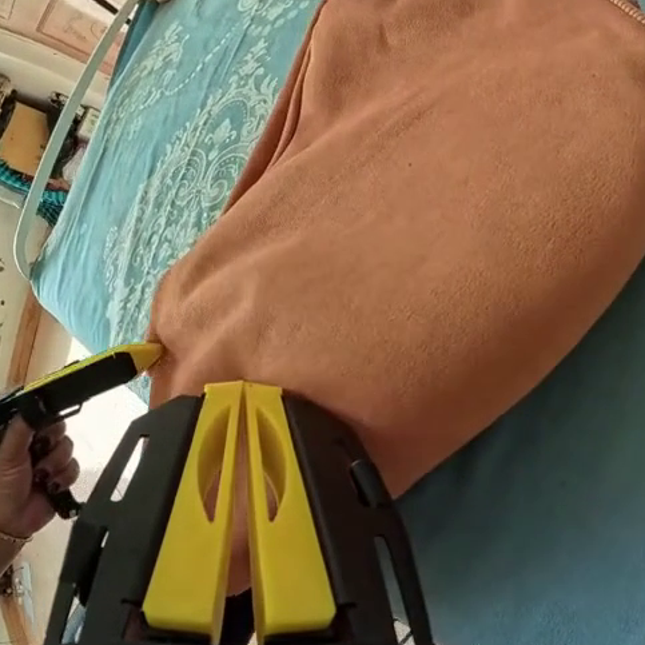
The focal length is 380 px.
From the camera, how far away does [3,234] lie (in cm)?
243.6

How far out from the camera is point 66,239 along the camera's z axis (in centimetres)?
81.0

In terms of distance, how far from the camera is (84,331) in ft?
2.00

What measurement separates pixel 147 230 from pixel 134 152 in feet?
0.89

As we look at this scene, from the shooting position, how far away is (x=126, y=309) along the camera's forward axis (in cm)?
53.0

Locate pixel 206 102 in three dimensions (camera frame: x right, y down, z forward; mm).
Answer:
(-173, -379, 565)

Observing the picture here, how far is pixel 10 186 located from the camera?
1.98m

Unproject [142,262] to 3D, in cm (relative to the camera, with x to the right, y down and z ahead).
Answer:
(-27.3, -10.2, 53.5)

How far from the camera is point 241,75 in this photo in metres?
0.53

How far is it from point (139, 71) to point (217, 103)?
0.55m

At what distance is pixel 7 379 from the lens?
271.3 cm

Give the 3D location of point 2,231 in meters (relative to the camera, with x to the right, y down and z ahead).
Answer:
(-2.656, -0.939, 2.425)

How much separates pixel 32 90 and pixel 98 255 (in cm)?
240.9

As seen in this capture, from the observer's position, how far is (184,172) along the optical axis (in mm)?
534

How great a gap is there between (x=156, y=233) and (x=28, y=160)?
2.50 m

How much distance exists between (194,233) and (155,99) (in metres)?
0.49

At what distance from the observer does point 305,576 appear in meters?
0.06
